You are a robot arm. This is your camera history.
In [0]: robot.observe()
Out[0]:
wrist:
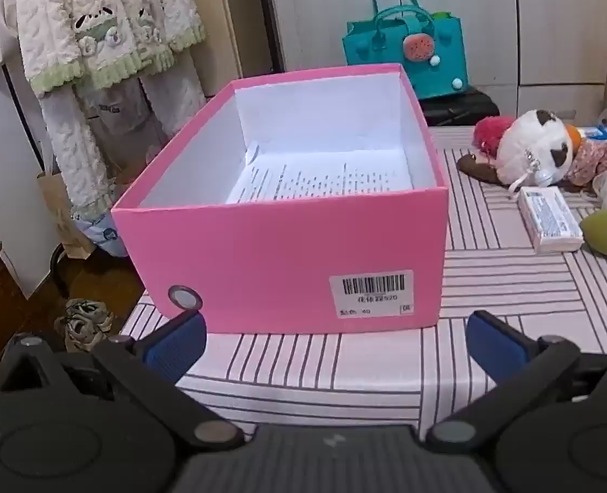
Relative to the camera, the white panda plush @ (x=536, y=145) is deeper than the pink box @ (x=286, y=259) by 3.6 inches.
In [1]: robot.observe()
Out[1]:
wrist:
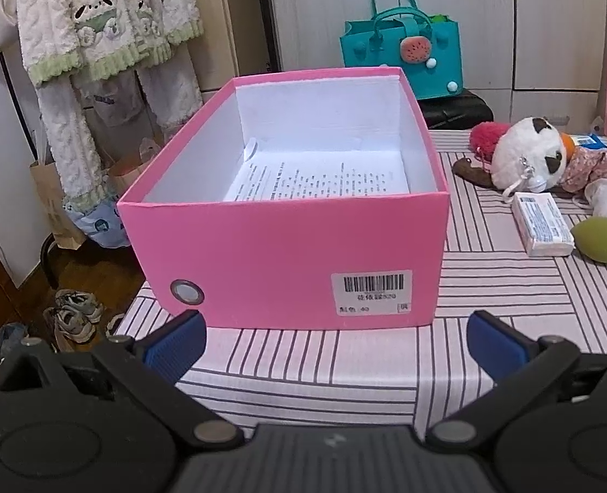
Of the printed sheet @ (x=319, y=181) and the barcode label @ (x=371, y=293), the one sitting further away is the printed sheet.
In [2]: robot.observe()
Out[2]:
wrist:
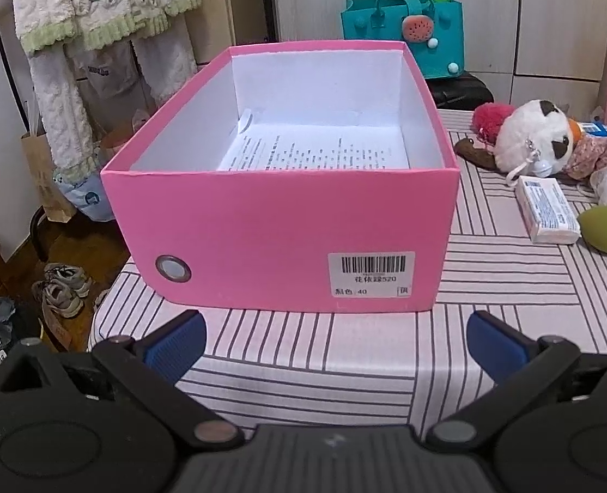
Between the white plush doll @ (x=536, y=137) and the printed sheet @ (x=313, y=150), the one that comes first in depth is the white plush doll.
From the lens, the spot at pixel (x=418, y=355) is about 9.4 inches away.
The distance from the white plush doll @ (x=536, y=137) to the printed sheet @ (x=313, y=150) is 9.4 inches.
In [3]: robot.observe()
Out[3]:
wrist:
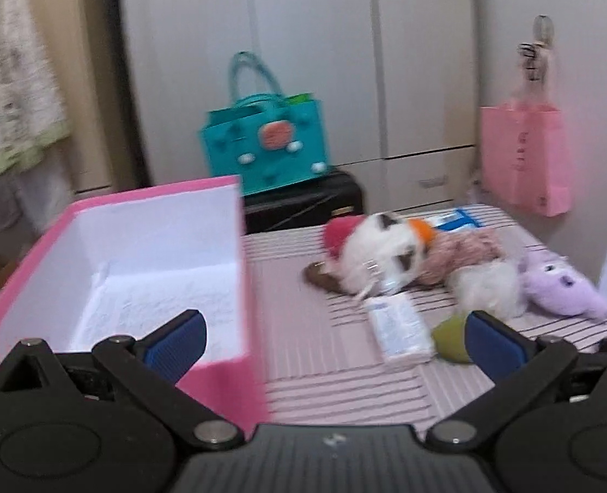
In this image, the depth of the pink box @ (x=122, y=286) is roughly 18.0 inches.
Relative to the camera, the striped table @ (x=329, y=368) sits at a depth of 13.0 inches.
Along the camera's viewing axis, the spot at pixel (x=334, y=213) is 41.1 inches out.
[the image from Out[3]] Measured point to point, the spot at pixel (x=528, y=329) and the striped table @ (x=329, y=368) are 7.4 inches apart.
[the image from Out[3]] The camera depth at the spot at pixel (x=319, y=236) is 21.2 inches.
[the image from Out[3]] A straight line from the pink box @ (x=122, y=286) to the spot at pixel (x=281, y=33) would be 33.9 inches long.
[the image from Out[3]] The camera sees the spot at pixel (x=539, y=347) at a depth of 3.6 inches.
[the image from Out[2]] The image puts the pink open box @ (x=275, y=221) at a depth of 8.8 inches.
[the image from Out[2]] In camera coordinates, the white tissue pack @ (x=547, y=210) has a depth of 11.8 inches.
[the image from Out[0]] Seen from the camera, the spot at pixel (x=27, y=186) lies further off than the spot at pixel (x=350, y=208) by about 41.8 inches.
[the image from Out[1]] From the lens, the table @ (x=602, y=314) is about 9.9 inches away.
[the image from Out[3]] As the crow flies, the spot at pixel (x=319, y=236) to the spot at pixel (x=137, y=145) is 34.8 inches.
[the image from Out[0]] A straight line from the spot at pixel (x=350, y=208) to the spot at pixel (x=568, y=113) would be 50.9 inches long.
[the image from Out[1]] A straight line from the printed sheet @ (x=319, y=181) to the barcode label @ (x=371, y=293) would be 8.7 inches long.
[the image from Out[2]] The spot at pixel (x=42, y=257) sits 54.4 inches from the camera.
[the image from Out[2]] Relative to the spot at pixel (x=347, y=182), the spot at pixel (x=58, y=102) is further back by 23.3 inches.
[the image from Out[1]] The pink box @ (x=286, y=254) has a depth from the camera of 9.6 inches.
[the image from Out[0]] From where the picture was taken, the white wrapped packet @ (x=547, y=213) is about 12.1 inches away.
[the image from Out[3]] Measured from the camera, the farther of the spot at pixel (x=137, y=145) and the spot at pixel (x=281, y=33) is the spot at pixel (x=137, y=145).
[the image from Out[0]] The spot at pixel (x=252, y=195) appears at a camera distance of 17.6 inches.
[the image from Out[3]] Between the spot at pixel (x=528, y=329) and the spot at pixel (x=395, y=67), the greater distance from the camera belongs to the spot at pixel (x=395, y=67).
